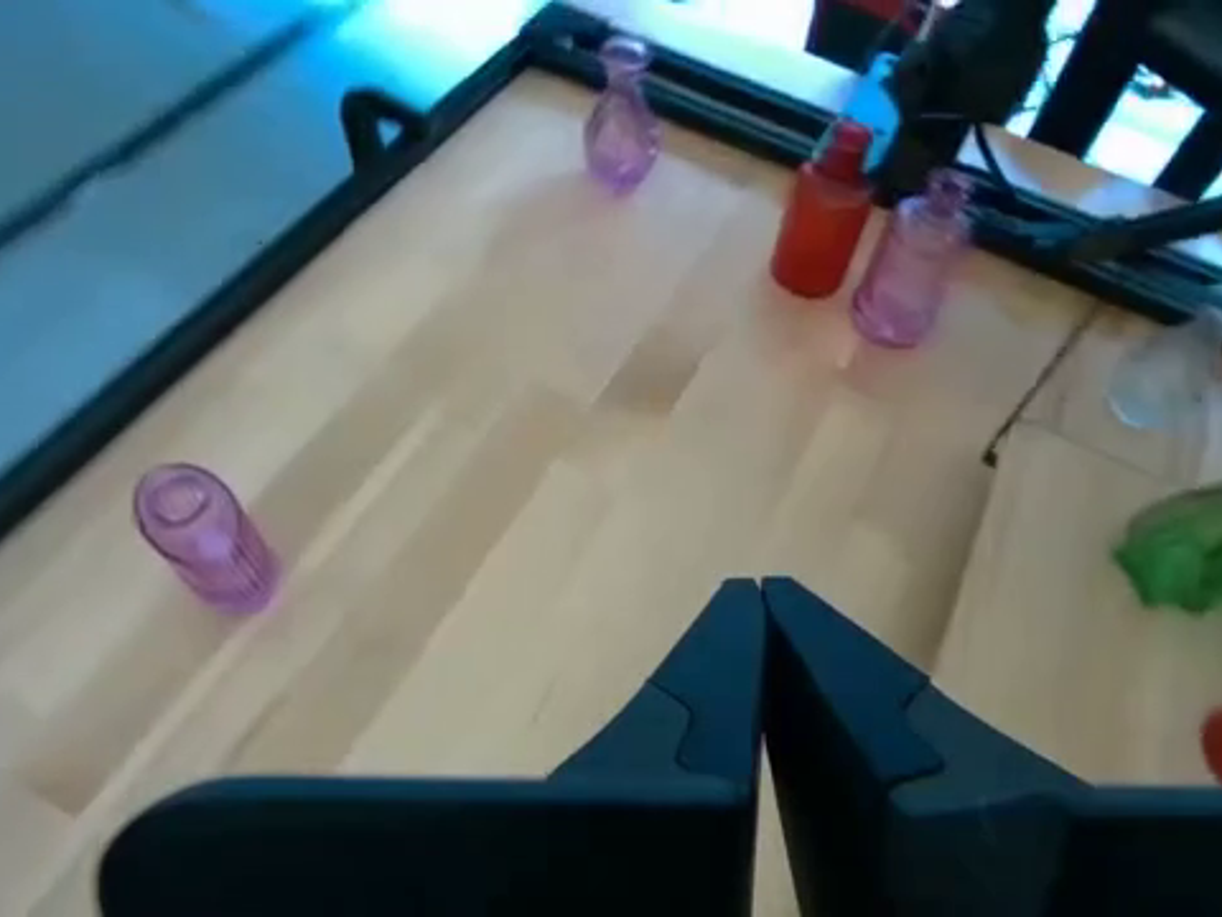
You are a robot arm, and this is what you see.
Question: Can you estimate how wide the ribbed pink vase at pixel (197, 526) actually is? Use centimeters. No need to be exact.
Answer: 4 cm

Question: From the camera, how far is the ribbed pink vase at pixel (197, 526)?
1) 40 cm
2) 19 cm
Answer: 1

Question: The ribbed pink vase at pixel (197, 526) — how long is it?
1) 9 cm
2) 18 cm
Answer: 1

